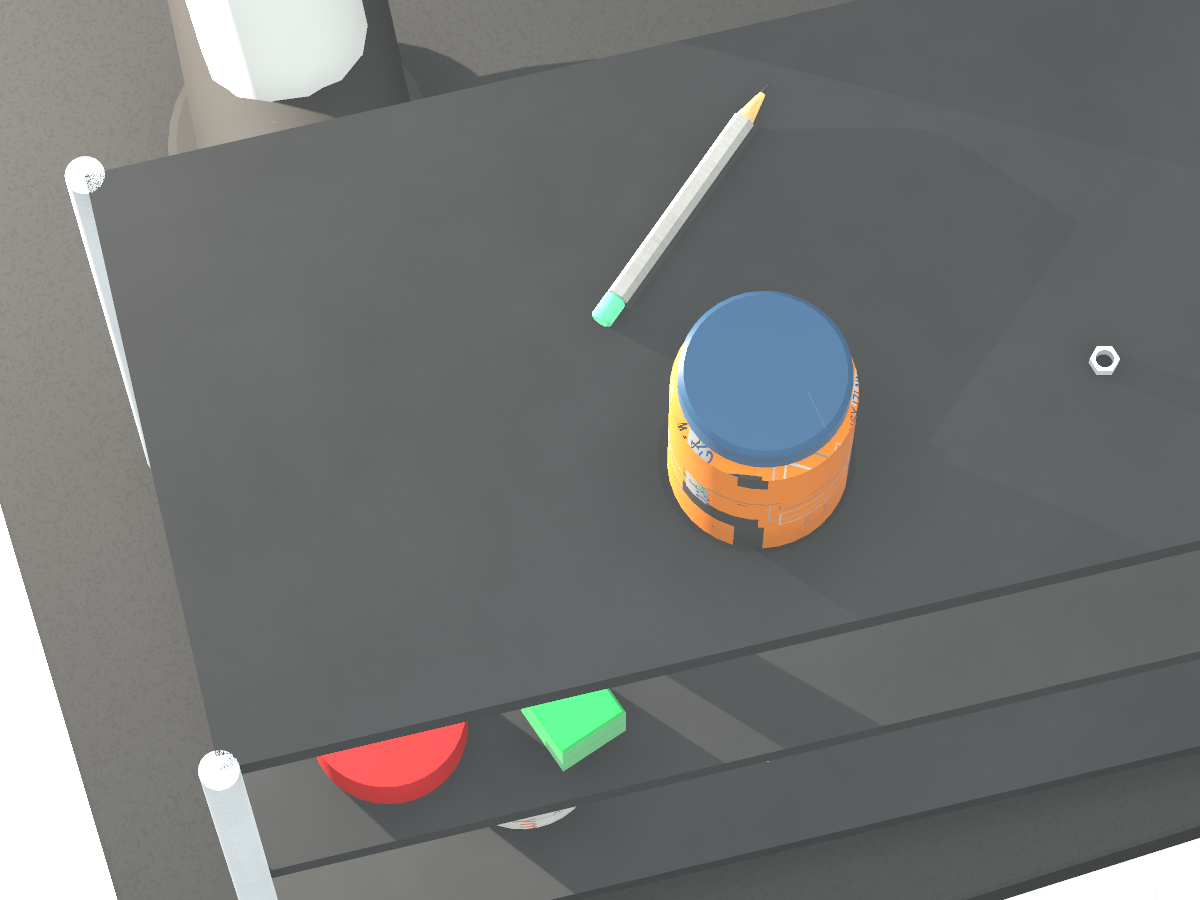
| camera depth of the nut at pixel (1108, 352) | 1.89 meters. |
| the jar at pixel (761, 419)/pixel (1180, 677) closer to camera | The jar at pixel (761, 419). |
| pixel (1023, 440) or pixel (813, 787) in front | Pixel (1023, 440). |
| the pencil at pixel (677, 212) distance from viewpoint | 1.90 meters. |
| depth of the block at pixel (577, 724) | 1.99 meters. |
| sensor-to-pixel (612, 549) distance | 1.87 meters. |
| pixel (800, 227) depth value | 1.90 meters. |
| camera-to-pixel (603, 829) distance | 2.18 meters. |
